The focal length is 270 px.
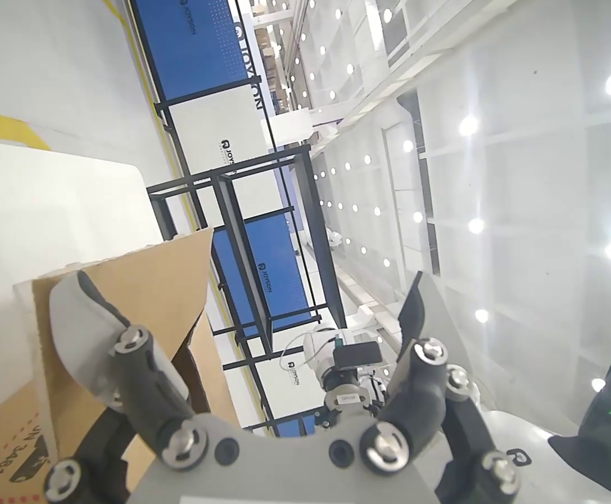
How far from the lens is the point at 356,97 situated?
20.959 ft

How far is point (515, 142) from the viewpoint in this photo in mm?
4676

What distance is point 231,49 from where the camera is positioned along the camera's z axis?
8.931 ft

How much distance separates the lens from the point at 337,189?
24.623 ft

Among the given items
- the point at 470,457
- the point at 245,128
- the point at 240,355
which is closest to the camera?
the point at 470,457

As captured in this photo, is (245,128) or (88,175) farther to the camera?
(245,128)

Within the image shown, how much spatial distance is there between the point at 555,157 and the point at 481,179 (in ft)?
3.993

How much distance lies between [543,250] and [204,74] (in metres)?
5.483

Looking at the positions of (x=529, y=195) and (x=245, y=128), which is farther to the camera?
(x=529, y=195)

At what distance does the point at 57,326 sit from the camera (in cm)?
7.5

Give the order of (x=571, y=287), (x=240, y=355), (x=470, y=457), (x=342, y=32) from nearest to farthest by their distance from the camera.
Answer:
(x=470, y=457) < (x=240, y=355) < (x=571, y=287) < (x=342, y=32)

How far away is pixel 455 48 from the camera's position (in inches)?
189.50

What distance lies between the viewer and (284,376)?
11.545 ft

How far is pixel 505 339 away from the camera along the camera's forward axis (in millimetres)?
5266

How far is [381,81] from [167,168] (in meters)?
4.939

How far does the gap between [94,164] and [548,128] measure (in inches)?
228.87

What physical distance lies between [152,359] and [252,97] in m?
3.276

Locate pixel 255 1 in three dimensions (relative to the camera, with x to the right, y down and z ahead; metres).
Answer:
(-0.936, -4.774, 4.988)

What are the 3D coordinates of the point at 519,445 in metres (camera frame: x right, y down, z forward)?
(0.356, 0.318, 0.427)

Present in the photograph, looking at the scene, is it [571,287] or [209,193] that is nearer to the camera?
[209,193]

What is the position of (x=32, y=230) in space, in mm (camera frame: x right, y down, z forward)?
(-331, -27, 290)

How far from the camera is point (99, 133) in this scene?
1619 millimetres

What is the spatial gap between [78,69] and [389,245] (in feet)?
21.595
